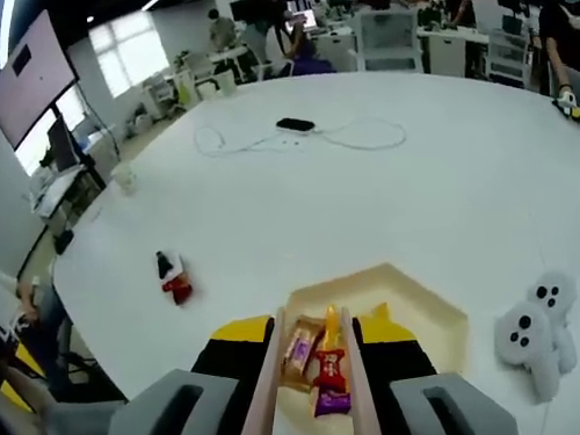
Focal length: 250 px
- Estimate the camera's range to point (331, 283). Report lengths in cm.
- ~26 cm
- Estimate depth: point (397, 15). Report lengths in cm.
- ~117 cm
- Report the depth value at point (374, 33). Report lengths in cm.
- ~138 cm
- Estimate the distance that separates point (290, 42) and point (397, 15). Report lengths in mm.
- ~935 mm
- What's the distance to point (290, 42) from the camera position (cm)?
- ~172 cm
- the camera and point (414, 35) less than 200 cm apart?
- Yes
